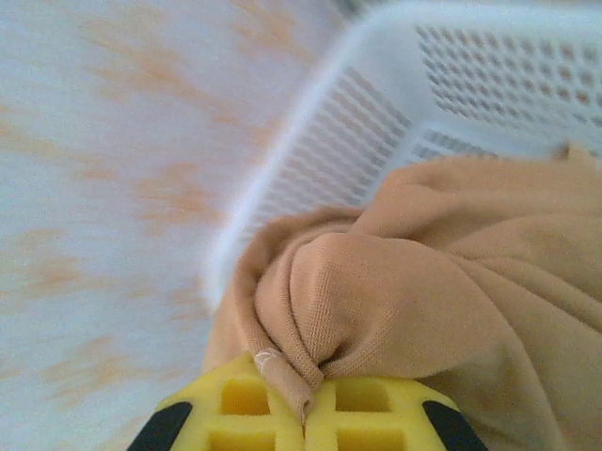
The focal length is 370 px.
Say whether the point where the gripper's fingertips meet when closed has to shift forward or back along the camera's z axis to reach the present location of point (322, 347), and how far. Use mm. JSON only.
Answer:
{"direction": "back", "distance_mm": 23}

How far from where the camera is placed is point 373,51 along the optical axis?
0.27 meters

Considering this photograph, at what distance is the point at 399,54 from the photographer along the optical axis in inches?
10.60

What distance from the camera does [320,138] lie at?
288 millimetres

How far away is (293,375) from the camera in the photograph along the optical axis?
0.223 feet

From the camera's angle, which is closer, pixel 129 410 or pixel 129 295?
pixel 129 295

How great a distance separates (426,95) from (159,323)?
0.28 m

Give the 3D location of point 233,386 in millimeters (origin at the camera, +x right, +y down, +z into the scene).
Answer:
(-14, 32, 70)

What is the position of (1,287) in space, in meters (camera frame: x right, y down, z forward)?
(-0.174, 0.038, 0.209)

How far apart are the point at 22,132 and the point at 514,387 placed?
23.7 cm

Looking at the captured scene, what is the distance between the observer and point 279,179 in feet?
0.94

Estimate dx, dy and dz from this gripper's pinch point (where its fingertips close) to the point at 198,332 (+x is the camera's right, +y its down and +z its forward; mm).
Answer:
(-92, 60, 225)

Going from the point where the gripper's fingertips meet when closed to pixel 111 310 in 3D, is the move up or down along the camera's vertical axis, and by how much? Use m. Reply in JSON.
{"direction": "down", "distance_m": 0.027}

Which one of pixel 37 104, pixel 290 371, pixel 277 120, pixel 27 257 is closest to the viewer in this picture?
pixel 290 371

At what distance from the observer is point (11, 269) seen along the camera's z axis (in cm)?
20.9

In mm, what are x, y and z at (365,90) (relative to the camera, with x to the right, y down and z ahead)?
(48, -104, 290)

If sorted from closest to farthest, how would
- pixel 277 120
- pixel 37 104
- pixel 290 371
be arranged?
pixel 290 371
pixel 37 104
pixel 277 120

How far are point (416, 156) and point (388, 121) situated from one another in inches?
1.51

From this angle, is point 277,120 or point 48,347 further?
point 277,120

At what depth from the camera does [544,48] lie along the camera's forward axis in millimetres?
191

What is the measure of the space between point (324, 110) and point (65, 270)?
20.8cm

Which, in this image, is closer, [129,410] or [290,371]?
[290,371]

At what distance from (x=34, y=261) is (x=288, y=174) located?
0.573 feet

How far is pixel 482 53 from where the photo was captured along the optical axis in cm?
22.4

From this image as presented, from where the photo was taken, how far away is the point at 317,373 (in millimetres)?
67

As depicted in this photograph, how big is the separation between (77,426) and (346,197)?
275mm

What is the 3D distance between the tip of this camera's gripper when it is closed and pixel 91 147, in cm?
19.1
